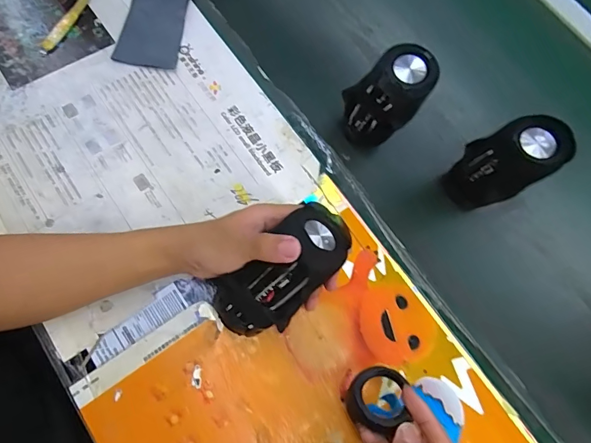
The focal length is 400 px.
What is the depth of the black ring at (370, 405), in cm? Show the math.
Opposite edges: (387, 366), (387, 441)
Actual span ≈ 7.4 cm
Span in the image = 441 - 366 = 75 px
Depth = focal length × actual span / span in the image = 400 × 7.4 / 75 = 39.5 cm
